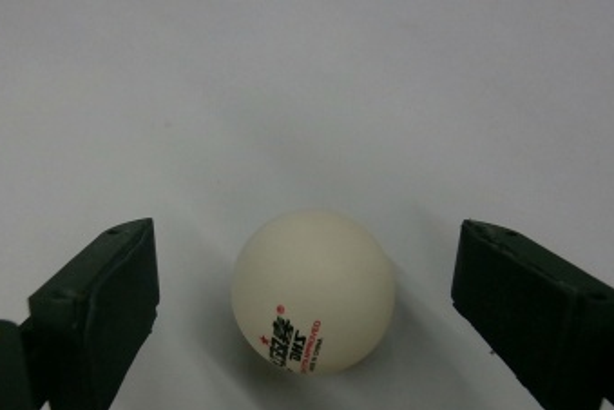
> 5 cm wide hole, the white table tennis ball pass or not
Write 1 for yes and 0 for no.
1
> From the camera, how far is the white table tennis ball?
7.9 cm
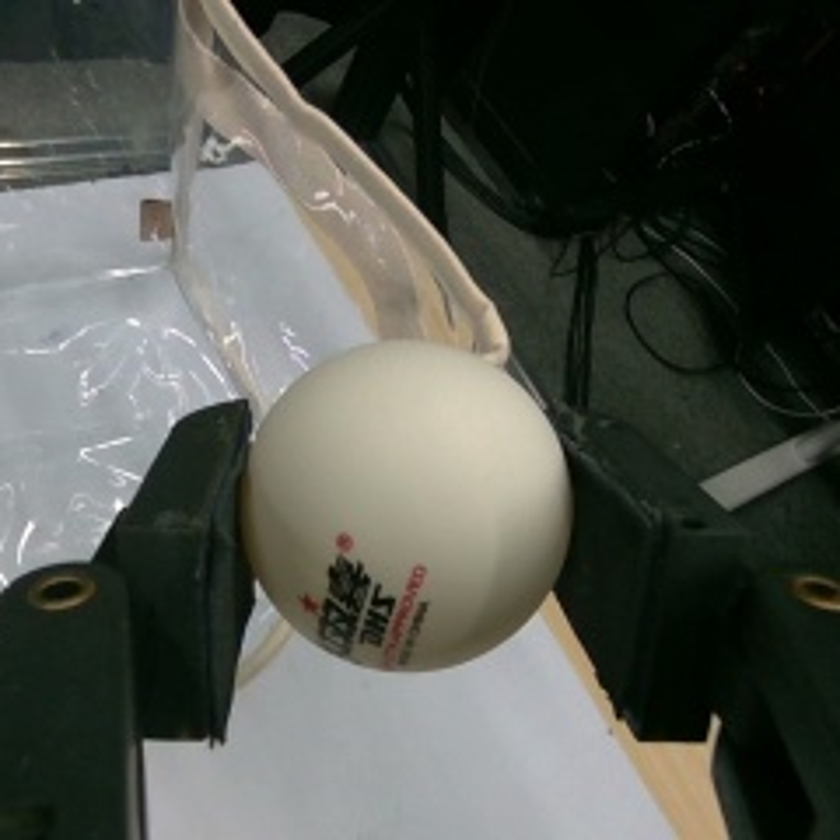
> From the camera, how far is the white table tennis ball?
7.7 cm
